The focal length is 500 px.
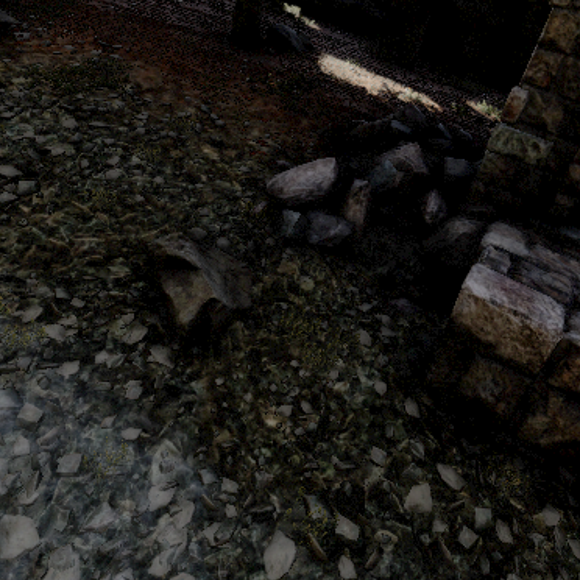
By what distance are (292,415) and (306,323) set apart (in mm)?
951

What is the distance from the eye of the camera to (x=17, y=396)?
4.13 meters

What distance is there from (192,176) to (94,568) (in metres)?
4.29

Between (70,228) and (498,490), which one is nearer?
(498,490)

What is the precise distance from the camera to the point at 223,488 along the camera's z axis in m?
3.94

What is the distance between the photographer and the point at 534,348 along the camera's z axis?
4.10 m

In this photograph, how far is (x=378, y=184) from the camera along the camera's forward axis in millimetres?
6313

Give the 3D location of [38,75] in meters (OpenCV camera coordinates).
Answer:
(-3.67, -3.18, 7.22)

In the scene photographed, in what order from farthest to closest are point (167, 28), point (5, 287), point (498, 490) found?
point (167, 28) > point (5, 287) > point (498, 490)

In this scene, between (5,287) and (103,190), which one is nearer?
(5,287)

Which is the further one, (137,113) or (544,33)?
(137,113)

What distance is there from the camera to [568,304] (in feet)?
14.4

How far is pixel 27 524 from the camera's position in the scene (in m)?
3.57

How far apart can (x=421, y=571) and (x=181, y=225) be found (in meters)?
4.00

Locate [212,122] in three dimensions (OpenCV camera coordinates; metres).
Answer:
(-1.14, -2.54, 7.28)

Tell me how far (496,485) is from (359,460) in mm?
1197

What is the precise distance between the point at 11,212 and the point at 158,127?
2342 mm

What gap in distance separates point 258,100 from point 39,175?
11.9 feet

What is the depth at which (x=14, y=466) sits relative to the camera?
3830mm

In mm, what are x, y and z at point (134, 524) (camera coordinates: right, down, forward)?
(-1032, 1549, 3719)

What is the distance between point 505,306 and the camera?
13.4 ft

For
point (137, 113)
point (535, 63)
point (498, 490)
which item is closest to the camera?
point (498, 490)

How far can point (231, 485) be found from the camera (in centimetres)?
397
